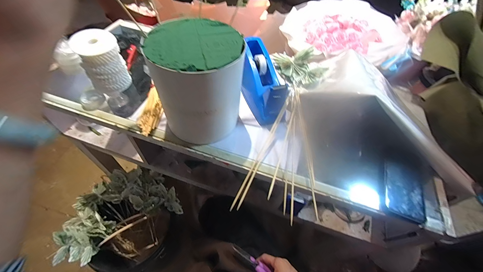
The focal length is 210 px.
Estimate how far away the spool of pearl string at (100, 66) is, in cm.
50.6
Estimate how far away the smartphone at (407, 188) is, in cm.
43.5
